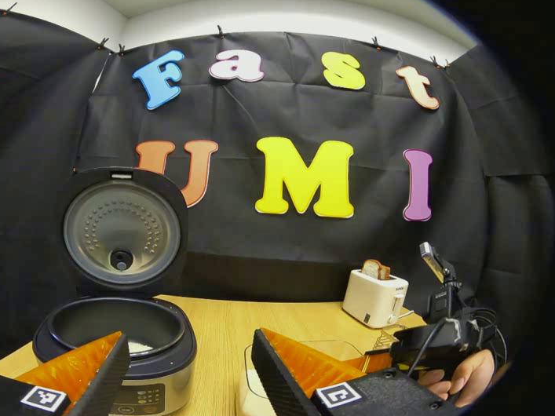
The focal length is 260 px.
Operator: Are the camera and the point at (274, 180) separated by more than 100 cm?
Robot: No
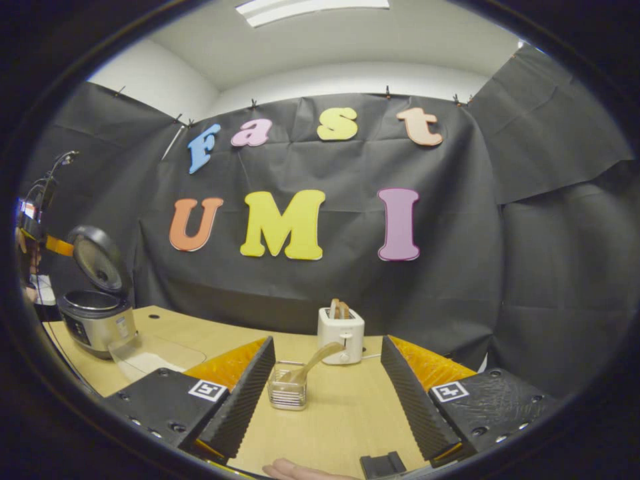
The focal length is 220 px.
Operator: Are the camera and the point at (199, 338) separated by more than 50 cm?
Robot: Yes
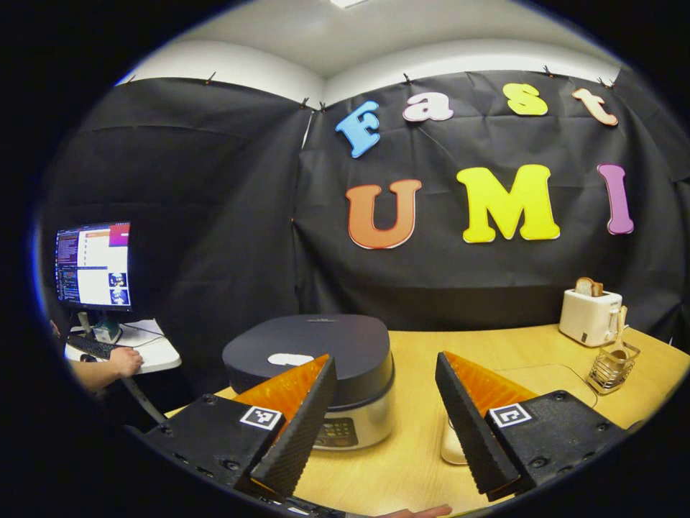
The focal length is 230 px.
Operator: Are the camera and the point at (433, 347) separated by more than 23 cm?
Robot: Yes
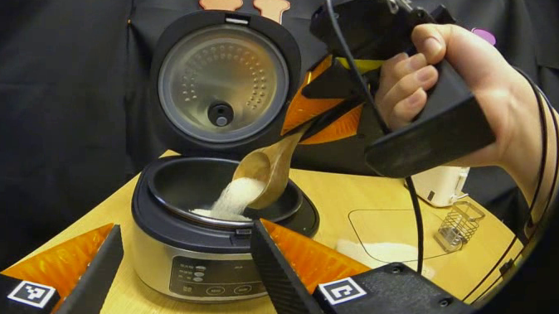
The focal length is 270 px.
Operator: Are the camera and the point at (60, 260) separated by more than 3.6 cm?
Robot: Yes
